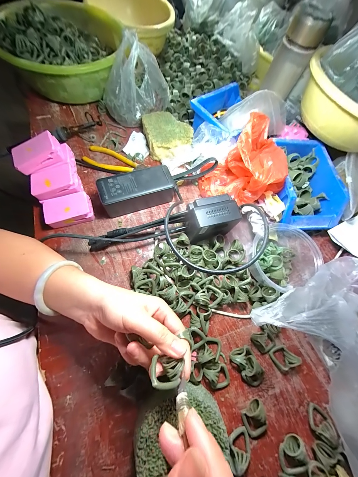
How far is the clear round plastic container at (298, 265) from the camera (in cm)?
30.4
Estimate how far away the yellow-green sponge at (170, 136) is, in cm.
39.6
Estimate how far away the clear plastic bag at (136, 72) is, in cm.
37.5
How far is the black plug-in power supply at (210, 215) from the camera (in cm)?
31.5
